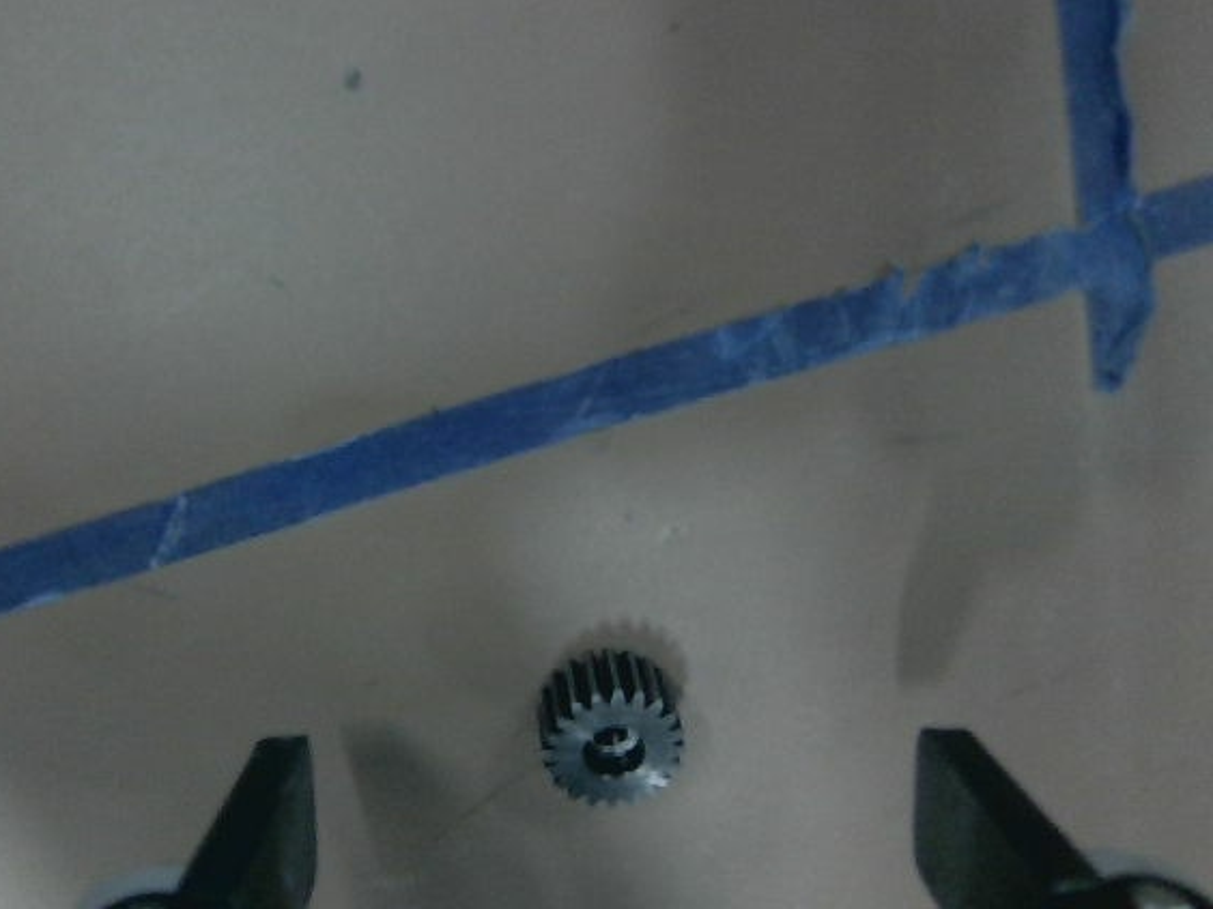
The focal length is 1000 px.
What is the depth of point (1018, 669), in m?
0.163
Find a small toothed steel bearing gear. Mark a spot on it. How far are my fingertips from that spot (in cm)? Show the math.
Where the fingertips would meet: at (607, 754), depth ≈ 16.0 cm
Small toothed steel bearing gear: at (607, 710), depth ≈ 15.1 cm
Forward = object depth − fingertip depth = 15.1 − 16.0 = -0.9 cm
Right of the fingertips ≈ -0.1 cm
Down from the fingertips ≈ -1.0 cm
Total distance = √(forward² + right² + down²) = √((-0.9)² + (-0.1)² + (-1.0)²) = 1.3 cm
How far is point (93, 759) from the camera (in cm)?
15.7
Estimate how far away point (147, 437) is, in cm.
14.0
